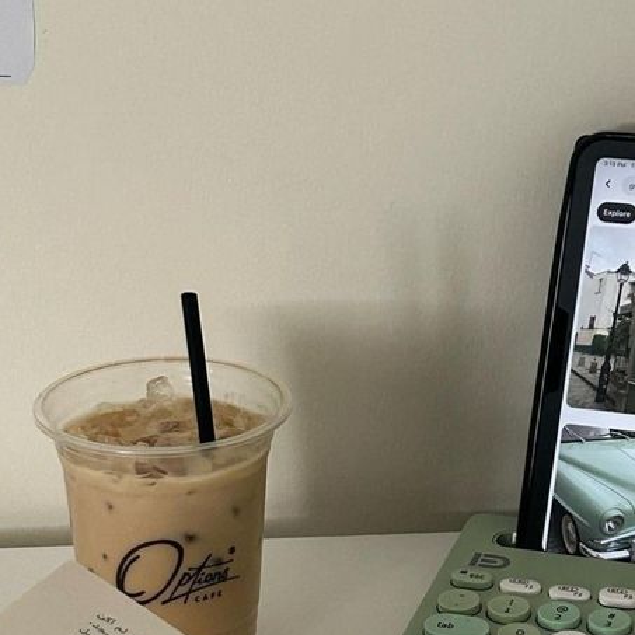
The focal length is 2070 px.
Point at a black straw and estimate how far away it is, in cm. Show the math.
Position in the image: (198, 366)
Opposite edges: (188, 290), (208, 442)
Span in pixels = √((208 − 188)² + (442 − 290)²) = 153 px
Physical span ≈ 5.5 cm
Depth = focal length × physical span ÷ span in pixels = 2070 × 5.5 ÷ 153 = 74.4 cm
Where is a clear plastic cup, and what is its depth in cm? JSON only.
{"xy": [171, 498], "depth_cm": 75.0}
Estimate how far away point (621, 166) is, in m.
0.828
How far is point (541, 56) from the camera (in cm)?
82.6
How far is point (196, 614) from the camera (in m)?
0.773
